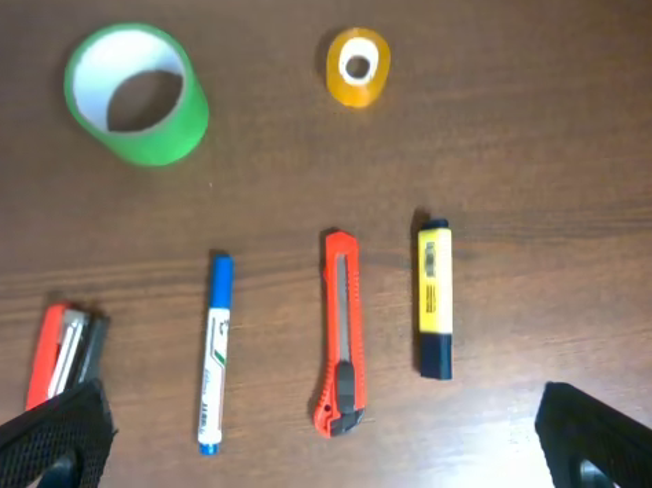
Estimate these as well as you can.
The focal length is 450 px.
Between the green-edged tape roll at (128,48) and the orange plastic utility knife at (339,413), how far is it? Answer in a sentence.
The orange plastic utility knife at (339,413) and the green-edged tape roll at (128,48) are 12.2 inches apart.
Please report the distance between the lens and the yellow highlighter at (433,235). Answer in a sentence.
From where the picture was taken, the yellow highlighter at (433,235) is about 13.0 inches away.
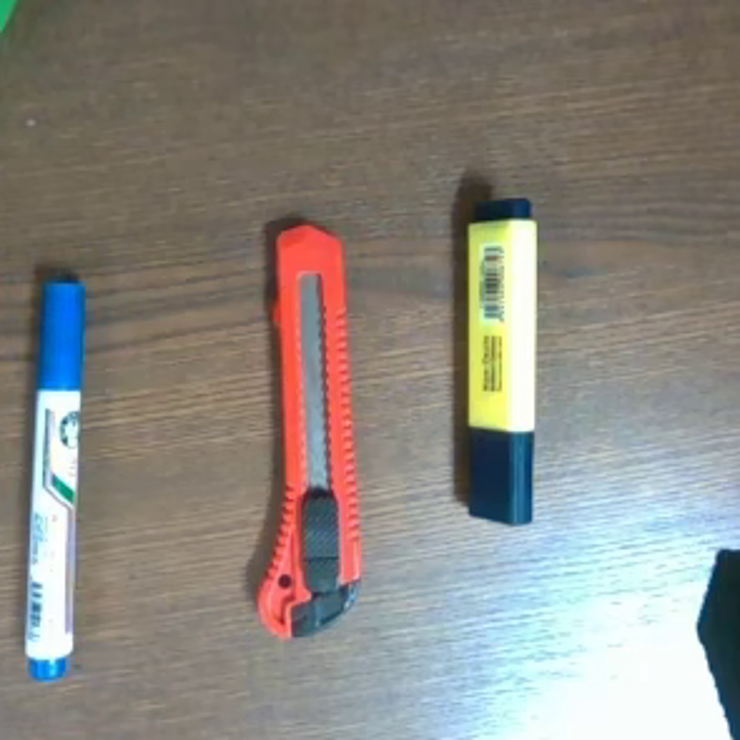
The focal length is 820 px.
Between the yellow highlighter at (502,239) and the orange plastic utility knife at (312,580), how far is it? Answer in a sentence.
The orange plastic utility knife at (312,580) and the yellow highlighter at (502,239) are 5.5 inches apart.
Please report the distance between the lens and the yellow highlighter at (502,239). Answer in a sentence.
From where the picture was taken, the yellow highlighter at (502,239) is about 11.5 inches away.
